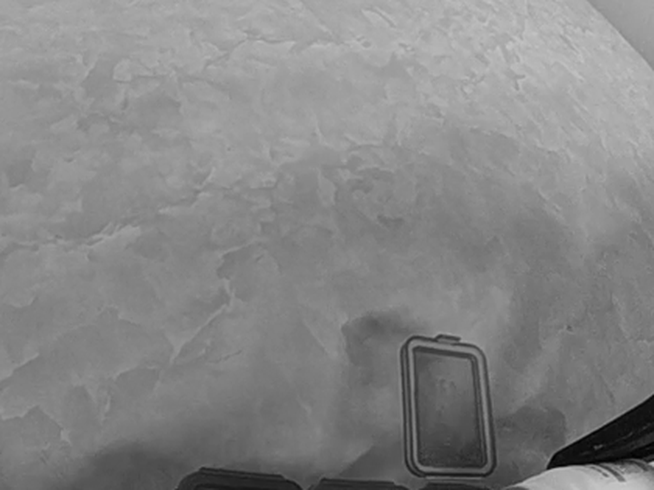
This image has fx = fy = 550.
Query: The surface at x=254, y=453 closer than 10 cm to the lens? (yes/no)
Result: No
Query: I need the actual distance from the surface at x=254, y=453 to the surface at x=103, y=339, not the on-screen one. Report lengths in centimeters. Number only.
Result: 5.1
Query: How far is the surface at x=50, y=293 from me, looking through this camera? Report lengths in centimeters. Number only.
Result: 13.9
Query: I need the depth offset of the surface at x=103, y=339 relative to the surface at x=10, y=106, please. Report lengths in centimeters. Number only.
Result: -2.7
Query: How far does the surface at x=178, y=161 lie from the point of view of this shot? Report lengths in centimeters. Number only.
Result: 18.2
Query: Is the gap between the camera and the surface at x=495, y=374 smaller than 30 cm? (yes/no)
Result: Yes
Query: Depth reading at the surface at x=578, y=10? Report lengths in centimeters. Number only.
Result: 49.6
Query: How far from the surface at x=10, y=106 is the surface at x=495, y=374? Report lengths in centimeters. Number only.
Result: 19.7
